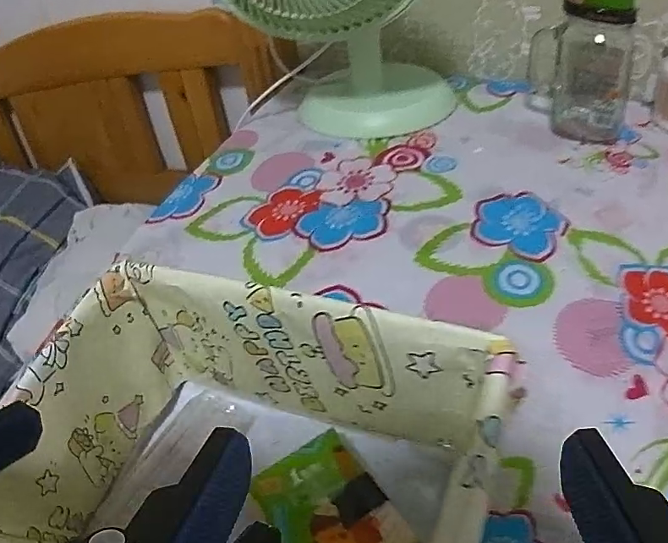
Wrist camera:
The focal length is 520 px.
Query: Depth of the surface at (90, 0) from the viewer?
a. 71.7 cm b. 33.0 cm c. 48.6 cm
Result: a. 71.7 cm
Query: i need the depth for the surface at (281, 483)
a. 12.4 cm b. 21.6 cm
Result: b. 21.6 cm
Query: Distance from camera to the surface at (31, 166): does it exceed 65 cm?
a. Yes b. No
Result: a. Yes
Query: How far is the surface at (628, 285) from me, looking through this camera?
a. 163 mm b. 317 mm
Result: b. 317 mm
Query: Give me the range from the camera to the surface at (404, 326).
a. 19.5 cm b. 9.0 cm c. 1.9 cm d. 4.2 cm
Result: a. 19.5 cm
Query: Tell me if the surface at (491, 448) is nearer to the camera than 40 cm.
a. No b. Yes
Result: b. Yes
